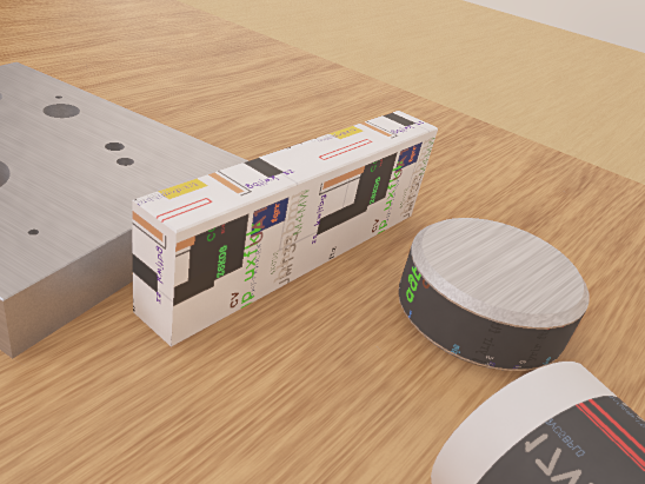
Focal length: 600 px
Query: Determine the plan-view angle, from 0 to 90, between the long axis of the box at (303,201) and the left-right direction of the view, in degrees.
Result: 49
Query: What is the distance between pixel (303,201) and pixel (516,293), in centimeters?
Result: 10.5
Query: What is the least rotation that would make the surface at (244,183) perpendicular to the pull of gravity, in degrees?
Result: 0
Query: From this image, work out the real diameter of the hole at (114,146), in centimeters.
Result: 1.1
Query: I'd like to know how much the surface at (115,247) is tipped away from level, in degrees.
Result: 90
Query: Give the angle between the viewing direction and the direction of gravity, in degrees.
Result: 57
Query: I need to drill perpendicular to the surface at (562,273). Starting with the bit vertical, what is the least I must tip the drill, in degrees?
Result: 0
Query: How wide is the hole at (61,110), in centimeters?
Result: 2.2
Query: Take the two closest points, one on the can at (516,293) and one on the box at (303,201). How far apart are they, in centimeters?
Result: 3.5
